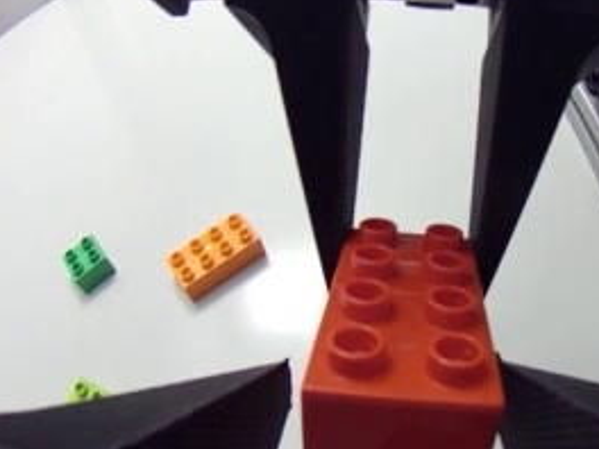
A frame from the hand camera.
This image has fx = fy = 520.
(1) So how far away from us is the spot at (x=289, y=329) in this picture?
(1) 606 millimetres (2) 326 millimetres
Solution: 2
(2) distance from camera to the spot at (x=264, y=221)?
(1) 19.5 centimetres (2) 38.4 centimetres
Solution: 2
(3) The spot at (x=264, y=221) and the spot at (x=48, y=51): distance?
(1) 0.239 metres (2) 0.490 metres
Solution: 2
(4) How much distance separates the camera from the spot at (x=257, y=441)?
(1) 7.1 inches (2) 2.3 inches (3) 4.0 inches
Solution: 3
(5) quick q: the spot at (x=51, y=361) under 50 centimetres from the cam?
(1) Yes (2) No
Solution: 1
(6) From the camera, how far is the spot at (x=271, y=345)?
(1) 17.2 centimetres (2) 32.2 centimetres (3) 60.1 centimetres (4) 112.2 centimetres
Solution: 2
